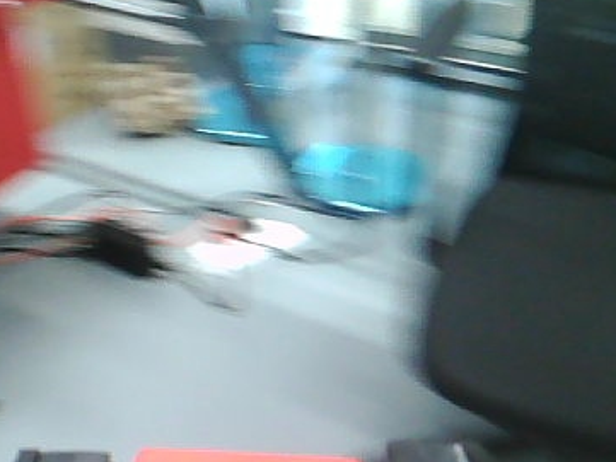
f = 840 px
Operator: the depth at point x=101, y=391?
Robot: Close to 57.0 inches.
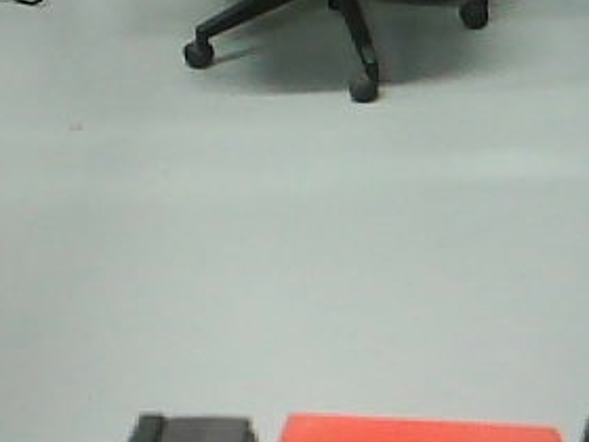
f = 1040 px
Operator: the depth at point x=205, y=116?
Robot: Close to 79.2 inches.
